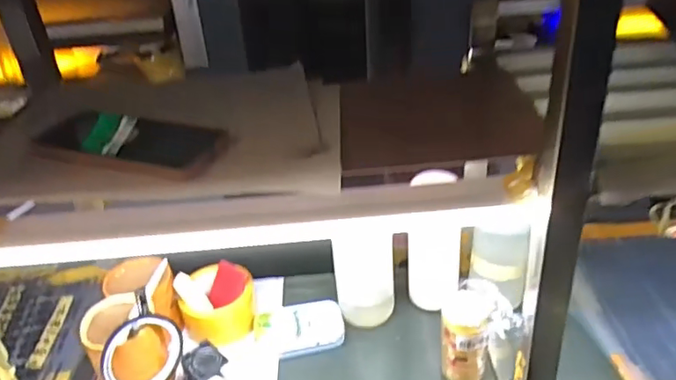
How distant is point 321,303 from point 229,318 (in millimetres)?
120

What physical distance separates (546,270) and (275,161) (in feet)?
0.787

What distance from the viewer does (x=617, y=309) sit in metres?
0.731

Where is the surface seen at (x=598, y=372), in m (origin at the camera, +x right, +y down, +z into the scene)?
(0.293, 0.206, 0.634)

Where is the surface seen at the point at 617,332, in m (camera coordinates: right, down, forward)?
(0.343, 0.176, 0.691)

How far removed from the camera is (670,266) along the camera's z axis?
31.90 inches

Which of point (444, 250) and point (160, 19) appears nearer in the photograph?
point (444, 250)

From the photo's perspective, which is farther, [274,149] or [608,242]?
[608,242]

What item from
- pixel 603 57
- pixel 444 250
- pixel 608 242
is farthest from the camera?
pixel 608 242

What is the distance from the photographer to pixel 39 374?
0.707m

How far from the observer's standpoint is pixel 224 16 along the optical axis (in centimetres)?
146.5

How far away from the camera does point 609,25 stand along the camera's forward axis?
36.1 centimetres

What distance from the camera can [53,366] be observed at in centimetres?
72.1

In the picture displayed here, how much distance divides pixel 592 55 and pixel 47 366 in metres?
0.713

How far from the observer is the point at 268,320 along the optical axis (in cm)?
72.1

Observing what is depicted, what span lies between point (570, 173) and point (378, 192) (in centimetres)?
15.0

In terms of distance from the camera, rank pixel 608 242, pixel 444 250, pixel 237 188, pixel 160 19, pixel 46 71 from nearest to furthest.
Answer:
pixel 237 188 → pixel 46 71 → pixel 444 250 → pixel 608 242 → pixel 160 19

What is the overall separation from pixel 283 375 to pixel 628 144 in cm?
45.1

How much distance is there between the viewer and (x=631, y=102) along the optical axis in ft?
1.841

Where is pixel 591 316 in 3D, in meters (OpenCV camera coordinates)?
(0.321, 0.160, 0.715)

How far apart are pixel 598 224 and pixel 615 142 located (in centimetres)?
52.5

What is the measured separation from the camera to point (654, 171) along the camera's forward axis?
0.439 m

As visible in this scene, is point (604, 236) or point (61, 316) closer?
point (61, 316)
